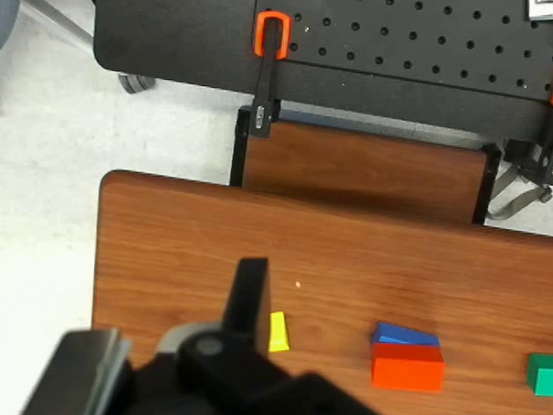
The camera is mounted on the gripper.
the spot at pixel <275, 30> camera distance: 0.579 m
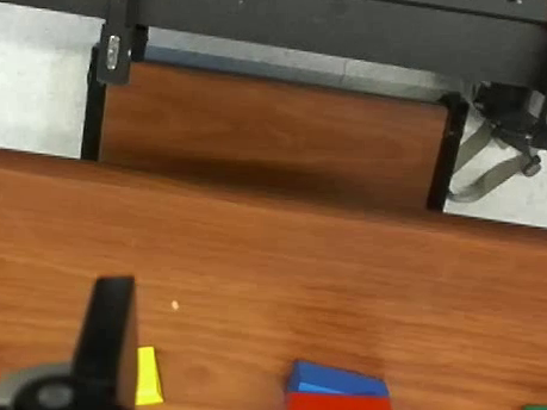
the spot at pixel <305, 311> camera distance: 0.552 m
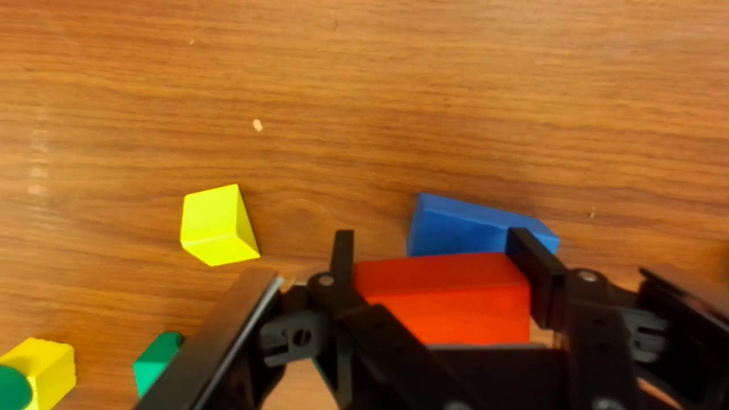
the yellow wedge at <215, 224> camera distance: 0.203 m
